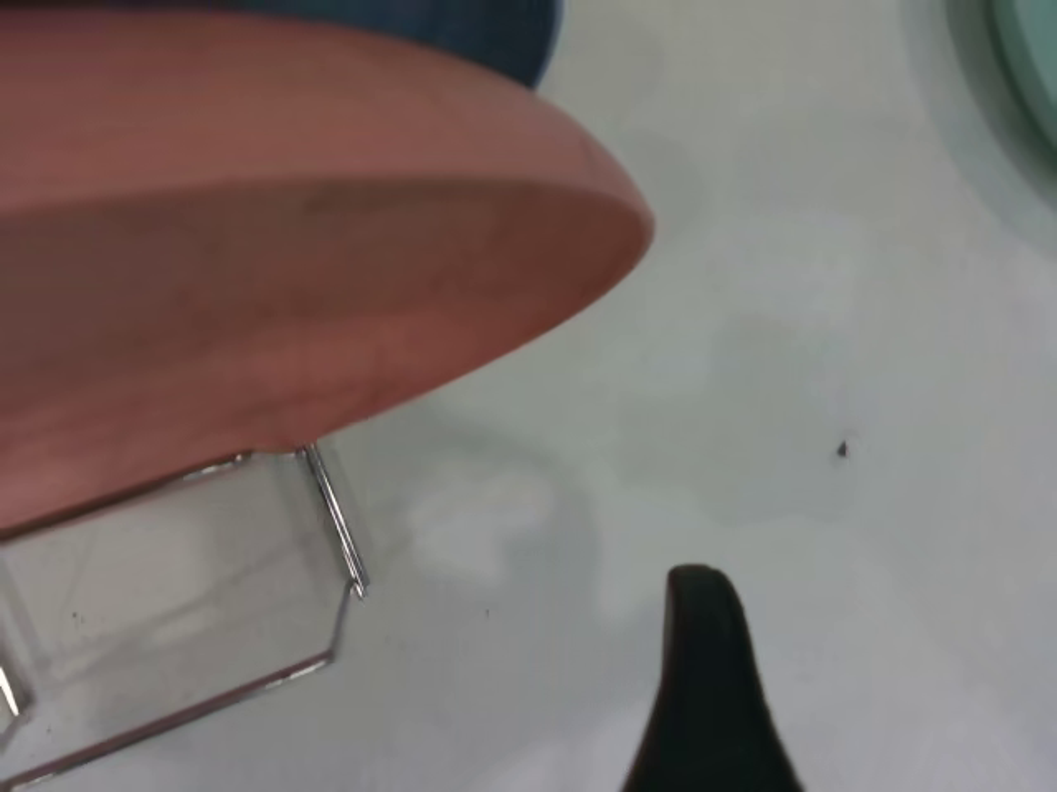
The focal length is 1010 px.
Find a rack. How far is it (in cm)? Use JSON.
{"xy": [331, 545], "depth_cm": 26.6}
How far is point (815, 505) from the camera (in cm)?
30.5
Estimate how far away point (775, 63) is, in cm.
31.2
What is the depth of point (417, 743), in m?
0.269
